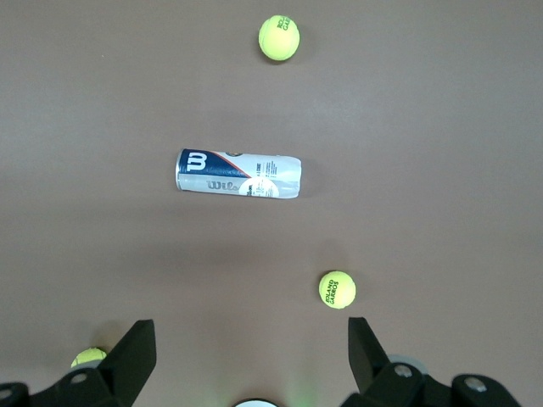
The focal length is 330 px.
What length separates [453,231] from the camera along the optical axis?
0.637 meters

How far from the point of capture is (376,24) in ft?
1.884

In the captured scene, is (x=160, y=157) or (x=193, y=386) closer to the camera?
(x=160, y=157)

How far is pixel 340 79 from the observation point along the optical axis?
591 mm

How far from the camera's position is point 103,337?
0.683 metres

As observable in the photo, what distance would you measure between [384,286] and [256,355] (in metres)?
0.302

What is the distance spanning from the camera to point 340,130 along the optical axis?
1.991ft

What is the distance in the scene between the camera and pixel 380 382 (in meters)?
0.102

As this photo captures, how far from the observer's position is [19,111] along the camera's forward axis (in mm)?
607

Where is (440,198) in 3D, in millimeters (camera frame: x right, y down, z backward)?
(320, -12, -626)

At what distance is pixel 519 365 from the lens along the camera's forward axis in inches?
26.89

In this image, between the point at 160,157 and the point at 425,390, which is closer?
the point at 425,390

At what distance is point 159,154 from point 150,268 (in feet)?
0.746

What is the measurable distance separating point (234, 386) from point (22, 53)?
2.519ft

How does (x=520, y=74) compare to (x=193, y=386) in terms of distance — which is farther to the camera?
(x=193, y=386)

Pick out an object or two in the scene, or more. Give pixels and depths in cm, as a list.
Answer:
- can (238, 175): 55.3 cm

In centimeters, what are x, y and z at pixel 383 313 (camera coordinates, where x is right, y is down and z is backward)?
(22.5, 22.2, -66.7)

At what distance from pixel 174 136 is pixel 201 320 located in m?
0.375
